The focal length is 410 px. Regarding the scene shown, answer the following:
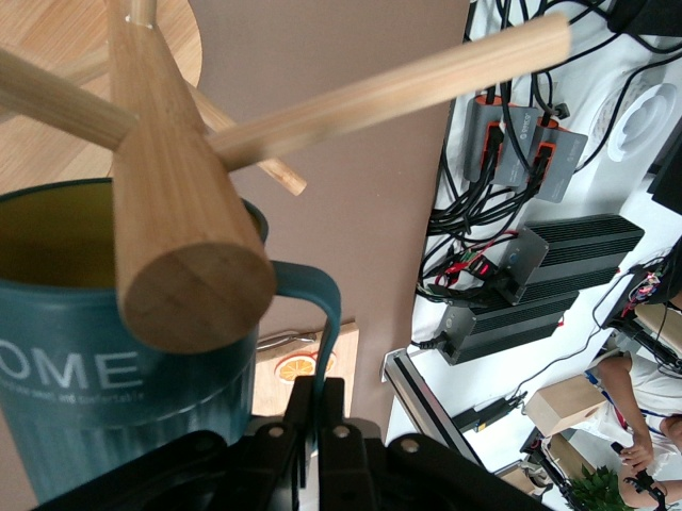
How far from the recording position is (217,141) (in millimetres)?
96

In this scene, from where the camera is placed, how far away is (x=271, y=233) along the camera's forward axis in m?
0.429

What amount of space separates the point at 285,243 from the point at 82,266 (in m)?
0.298

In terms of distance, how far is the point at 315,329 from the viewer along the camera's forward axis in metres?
0.552

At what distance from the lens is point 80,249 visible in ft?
0.485

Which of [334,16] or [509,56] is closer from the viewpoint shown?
[509,56]

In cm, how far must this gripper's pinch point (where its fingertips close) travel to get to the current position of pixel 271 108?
26.9

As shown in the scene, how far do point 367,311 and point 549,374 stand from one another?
0.778 m

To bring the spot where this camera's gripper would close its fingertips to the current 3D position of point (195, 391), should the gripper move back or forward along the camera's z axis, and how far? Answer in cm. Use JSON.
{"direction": "back", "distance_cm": 5.6}

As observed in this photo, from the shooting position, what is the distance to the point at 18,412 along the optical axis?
3.98 inches

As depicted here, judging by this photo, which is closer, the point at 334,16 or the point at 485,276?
the point at 334,16

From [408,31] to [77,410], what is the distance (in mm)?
370

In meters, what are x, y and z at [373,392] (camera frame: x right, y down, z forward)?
(0.052, 0.234, 0.729)

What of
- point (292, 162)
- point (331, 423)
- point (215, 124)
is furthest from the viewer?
point (292, 162)

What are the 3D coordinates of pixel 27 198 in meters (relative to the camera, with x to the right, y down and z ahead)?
(-0.099, -0.019, 0.128)

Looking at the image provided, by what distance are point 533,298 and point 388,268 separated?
277 mm

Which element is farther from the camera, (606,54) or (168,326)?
(606,54)

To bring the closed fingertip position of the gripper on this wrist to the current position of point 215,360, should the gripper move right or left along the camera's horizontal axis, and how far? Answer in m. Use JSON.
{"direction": "left", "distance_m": 0.024}

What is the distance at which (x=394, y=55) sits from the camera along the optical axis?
1.199 feet

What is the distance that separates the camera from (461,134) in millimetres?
461

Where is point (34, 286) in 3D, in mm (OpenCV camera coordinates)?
(-63, 5, 84)

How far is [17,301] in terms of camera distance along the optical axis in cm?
8.3

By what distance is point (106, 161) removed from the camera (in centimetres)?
31.0

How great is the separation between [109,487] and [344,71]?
1.126 ft

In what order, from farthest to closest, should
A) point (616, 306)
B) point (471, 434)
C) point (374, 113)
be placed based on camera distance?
point (471, 434)
point (616, 306)
point (374, 113)

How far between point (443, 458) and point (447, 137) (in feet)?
1.333

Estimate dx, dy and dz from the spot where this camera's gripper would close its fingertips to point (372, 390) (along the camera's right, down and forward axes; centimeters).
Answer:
(6.0, 16.6, 56.0)
